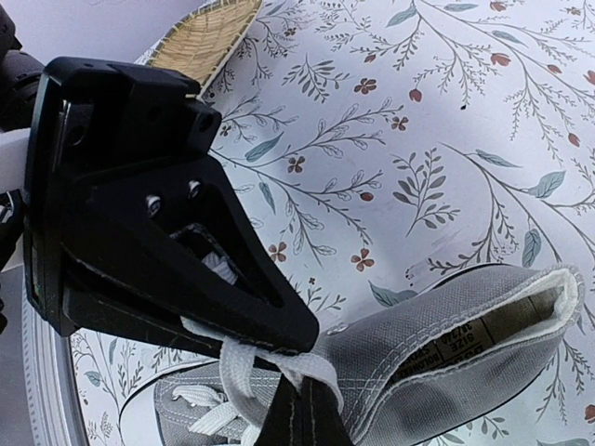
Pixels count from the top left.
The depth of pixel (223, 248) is 10.7 cm.
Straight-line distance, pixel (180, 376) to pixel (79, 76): 13.9 cm.
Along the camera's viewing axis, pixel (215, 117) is 11.2 cm out.
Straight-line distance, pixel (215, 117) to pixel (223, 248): 4.9 cm.
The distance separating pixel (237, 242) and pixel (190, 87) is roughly 5.8 cm.
